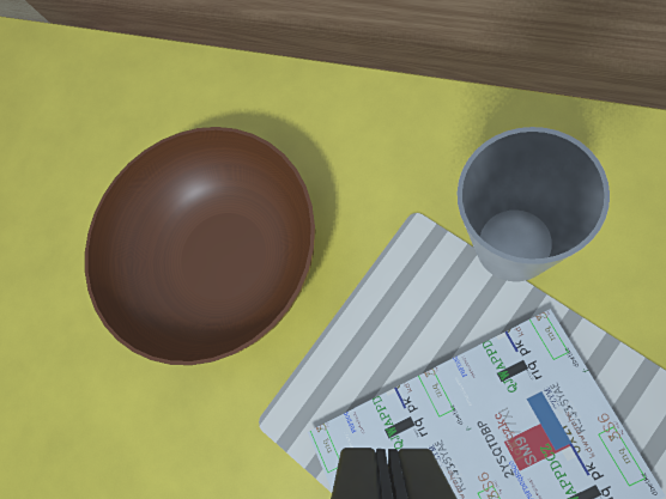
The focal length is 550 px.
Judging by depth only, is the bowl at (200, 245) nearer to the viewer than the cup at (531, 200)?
no
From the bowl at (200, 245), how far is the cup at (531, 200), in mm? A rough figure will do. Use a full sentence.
Going straight from the bowl at (200, 245) to the cup at (531, 200) covers 279 millimetres.
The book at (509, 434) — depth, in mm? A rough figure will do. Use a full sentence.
The book at (509, 434) has a depth from the camera of 383 millimetres.
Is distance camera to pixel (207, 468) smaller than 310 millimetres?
no
